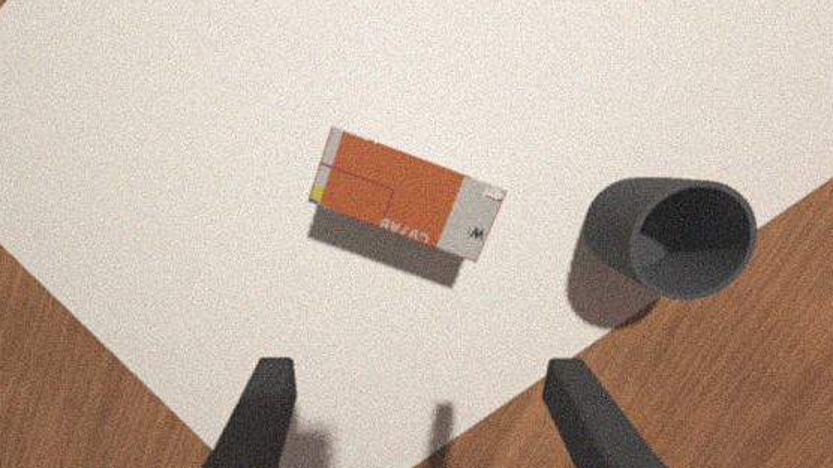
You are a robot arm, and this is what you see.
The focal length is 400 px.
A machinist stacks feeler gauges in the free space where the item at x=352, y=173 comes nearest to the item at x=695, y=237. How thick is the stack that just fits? 51 mm
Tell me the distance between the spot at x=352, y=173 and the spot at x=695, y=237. 167 mm
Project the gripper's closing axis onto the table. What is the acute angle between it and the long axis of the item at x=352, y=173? 20°
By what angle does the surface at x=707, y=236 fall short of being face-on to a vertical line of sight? 89°
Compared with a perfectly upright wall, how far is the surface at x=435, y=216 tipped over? 90°
